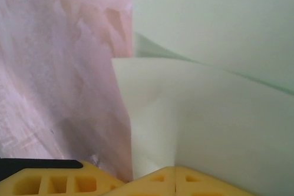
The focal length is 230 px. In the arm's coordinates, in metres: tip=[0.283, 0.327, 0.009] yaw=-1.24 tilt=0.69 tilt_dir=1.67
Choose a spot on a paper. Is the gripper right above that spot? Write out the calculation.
Paper: pixel (235, 118)
Going straight down, the gripper lands at: (177, 178)
Offset right in the picture ≈ 0.023 m
Offset up in the picture ≈ 0.034 m
Picture right, in the arm's axes = (cos(yaw), sin(yaw)) = (cos(-1.24), sin(-1.24)) = (0.325, -0.946)
Picture up, in the arm's axes = (-sin(yaw), cos(yaw)) = (0.946, 0.325)
Move = offset right · picture right + offset up · picture up = 0.023 · (0.325, -0.946) + 0.034 · (0.946, 0.325) = (0.040, -0.011) m
Goal = tip + move = (0.283, 0.327) + (0.040, -0.011) = (0.323, 0.316) m
Length of the move = √(0.040² + (-0.011)²) = 0.041 m
Lined up (within 0.02 m)? 0.041 ≥ 0.02, so no
